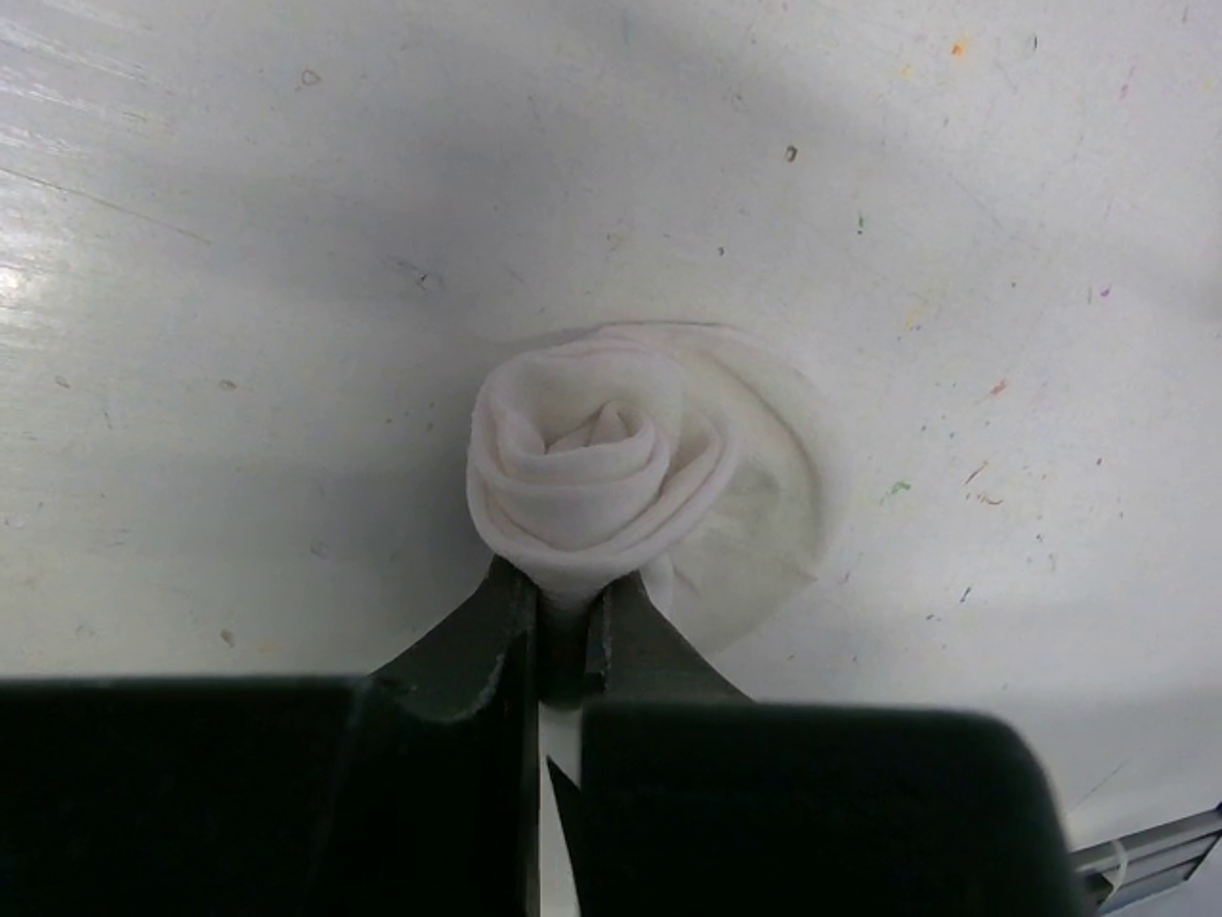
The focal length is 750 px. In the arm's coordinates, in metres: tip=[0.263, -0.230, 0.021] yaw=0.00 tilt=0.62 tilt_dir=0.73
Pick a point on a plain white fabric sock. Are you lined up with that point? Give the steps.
Plain white fabric sock: pixel (655, 449)
Going straight down, the gripper lands at: (551, 519)
Error right in the image ≈ 0.011 m
Error up in the image ≈ 0.026 m
Image right, in the arm's axes = (cos(yaw), sin(yaw)) = (cos(0.00), sin(0.00)) = (1.000, 0.000)
Image up, in the arm's axes = (-sin(yaw), cos(yaw)) = (0.000, 1.000)
Move = error right × image right + error up × image up = 0.011 × (1.000, 0.000) + 0.026 × (0.000, 1.000) = (0.011, 0.026) m
New position = tip + move = (0.263, -0.230) + (0.011, 0.026) = (0.274, -0.204) m
Distance to move = √(0.011² + 0.026²) = 0.028 m
Lined up (within 0.02 m)? 0.028 ≥ 0.02, so no
